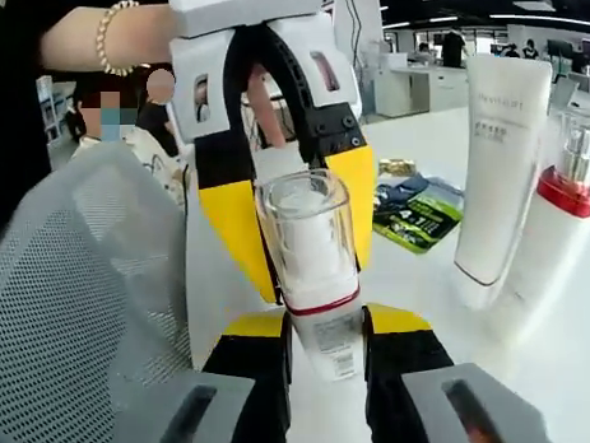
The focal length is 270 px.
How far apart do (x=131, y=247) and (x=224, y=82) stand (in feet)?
0.822

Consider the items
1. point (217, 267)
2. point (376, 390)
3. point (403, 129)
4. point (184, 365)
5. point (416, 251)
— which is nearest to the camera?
point (376, 390)

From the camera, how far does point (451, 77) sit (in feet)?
7.077

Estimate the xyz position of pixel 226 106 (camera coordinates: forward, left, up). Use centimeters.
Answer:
(10.3, 3.0, 4.7)

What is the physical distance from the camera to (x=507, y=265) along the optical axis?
0.464ft

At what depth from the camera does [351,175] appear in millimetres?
104

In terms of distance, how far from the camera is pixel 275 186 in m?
0.090

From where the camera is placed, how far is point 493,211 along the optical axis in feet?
0.440

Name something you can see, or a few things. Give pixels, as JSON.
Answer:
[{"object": "beaded bracelet", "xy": [101, 37]}]

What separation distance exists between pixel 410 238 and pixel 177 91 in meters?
0.256

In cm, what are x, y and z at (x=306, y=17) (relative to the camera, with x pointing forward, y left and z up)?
(11.1, -0.3, 10.6)

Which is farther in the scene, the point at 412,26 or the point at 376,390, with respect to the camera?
the point at 412,26

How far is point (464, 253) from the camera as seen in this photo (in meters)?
0.171

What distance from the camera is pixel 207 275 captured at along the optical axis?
283 mm

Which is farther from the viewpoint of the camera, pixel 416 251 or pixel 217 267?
pixel 217 267

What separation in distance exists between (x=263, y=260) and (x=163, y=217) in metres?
0.317

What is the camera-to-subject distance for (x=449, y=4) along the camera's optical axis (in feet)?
10.621

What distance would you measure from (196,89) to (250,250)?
0.074m
